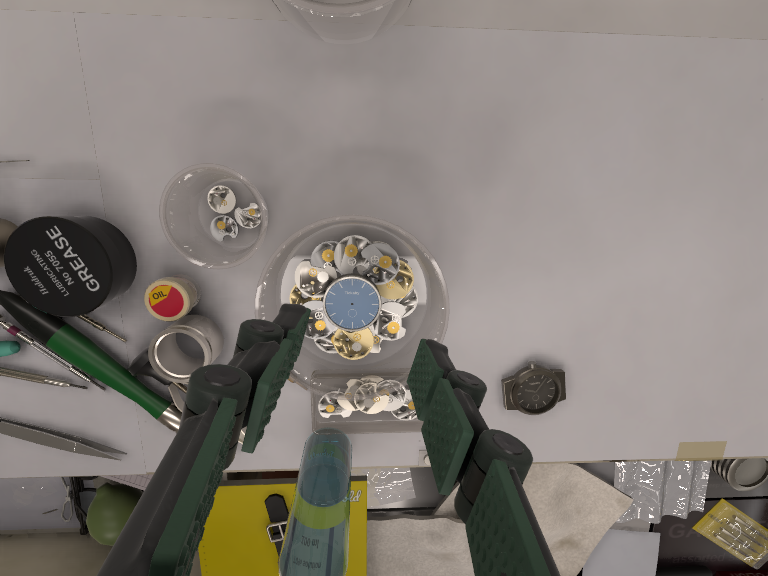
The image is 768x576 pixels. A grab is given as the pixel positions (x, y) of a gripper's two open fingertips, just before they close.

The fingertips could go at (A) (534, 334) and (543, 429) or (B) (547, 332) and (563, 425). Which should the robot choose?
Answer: A

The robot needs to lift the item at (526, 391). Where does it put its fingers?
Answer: [[533, 416], [534, 352]]

